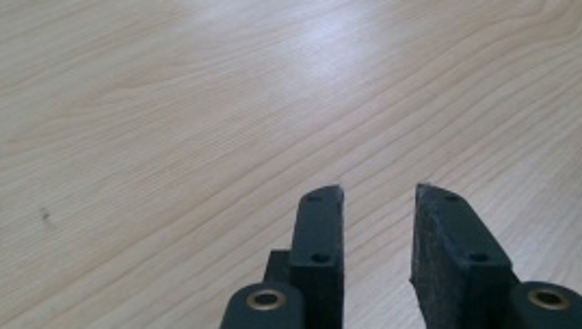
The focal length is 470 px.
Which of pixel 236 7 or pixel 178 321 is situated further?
pixel 236 7

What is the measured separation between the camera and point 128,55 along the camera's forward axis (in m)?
0.297

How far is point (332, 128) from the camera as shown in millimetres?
233

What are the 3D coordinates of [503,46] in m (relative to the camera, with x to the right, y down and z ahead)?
(0.120, -0.066, 0.260)

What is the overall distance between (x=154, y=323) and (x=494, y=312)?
0.465ft

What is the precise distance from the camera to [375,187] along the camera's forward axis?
20.6 cm

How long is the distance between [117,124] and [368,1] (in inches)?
6.72

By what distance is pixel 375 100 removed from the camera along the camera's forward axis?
0.797 feet

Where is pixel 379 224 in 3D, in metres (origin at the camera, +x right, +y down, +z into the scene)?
(0.037, 0.025, 0.193)

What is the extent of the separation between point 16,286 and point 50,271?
14 mm

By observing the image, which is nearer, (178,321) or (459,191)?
(178,321)

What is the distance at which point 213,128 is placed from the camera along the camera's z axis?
0.800 feet

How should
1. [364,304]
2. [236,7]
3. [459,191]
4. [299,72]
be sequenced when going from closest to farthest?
[364,304] < [459,191] < [299,72] < [236,7]

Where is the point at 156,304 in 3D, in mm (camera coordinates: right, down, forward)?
(-51, 54, 182)

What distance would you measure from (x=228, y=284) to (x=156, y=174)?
0.072 meters

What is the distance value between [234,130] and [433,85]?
0.106 meters

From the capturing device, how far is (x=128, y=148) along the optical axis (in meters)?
0.243

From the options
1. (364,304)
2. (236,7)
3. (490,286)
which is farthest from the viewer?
(236,7)

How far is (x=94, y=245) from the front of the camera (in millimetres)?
205

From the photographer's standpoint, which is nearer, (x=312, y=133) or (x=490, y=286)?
(x=490, y=286)

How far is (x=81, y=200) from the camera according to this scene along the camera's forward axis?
22.3 cm

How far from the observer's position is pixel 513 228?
0.599 feet

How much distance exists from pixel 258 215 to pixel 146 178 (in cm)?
6.0
